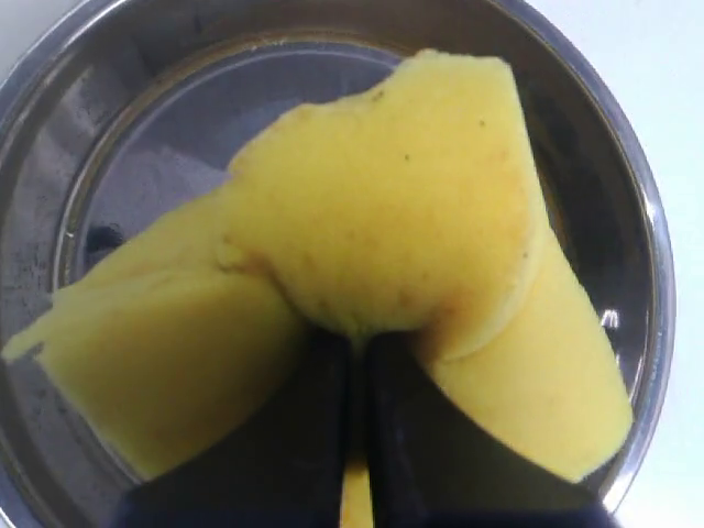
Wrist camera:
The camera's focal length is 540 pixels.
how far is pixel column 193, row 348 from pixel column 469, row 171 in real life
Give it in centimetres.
around 6.4 cm
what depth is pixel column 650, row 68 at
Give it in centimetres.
around 23.1 cm
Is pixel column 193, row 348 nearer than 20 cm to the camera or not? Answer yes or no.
yes
